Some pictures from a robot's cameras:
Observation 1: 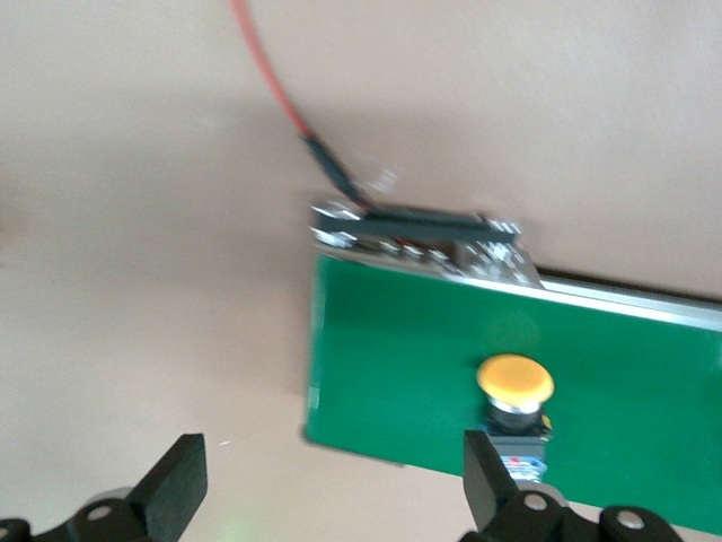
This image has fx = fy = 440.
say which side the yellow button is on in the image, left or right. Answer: right
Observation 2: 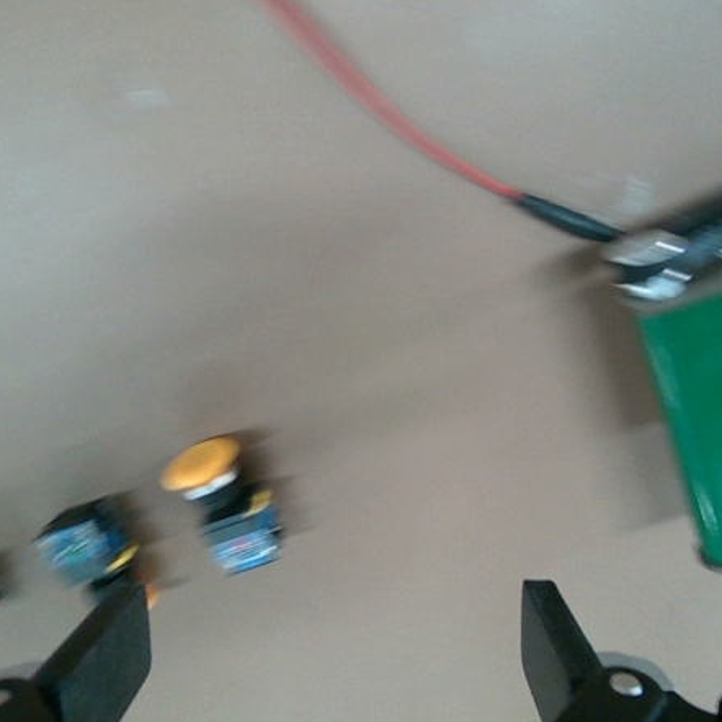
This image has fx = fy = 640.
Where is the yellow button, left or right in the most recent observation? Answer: left
